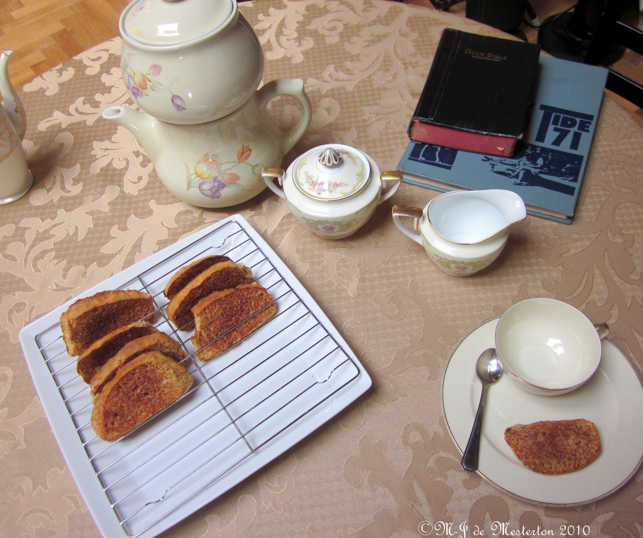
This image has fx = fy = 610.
Edge to edge, the black book @ (476,94) spans 15 centimeters.
From the image, the width of the blue book @ (534,154) is estimated at 22 centimeters.
The distance between the lens and the black book @ (476,94) is 79 centimeters.
Along its longest axis, the white creamer pitcher @ (463,227) measures 14 centimeters.
